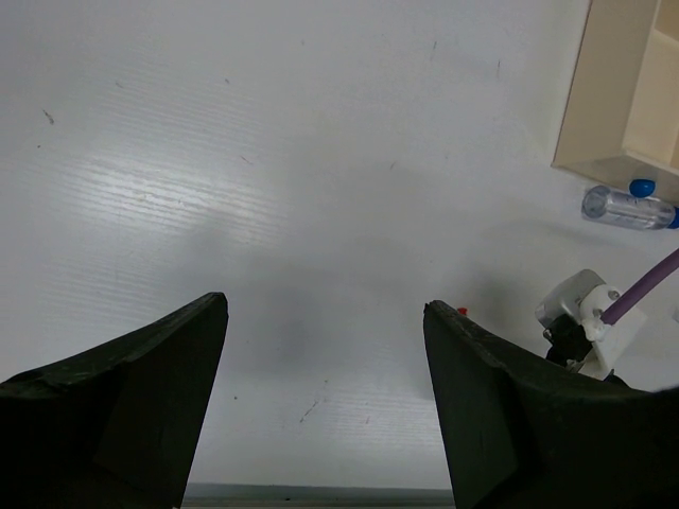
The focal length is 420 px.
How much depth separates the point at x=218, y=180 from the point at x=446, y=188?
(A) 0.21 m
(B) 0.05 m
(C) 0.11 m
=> B
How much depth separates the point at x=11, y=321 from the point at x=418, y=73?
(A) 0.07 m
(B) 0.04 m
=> A
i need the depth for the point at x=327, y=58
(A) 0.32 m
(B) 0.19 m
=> A
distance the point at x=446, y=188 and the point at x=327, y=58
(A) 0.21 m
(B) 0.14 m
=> B
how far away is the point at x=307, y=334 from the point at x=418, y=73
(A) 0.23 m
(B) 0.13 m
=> A
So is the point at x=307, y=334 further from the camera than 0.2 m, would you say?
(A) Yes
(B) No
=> A
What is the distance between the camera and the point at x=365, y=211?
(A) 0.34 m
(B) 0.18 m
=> A
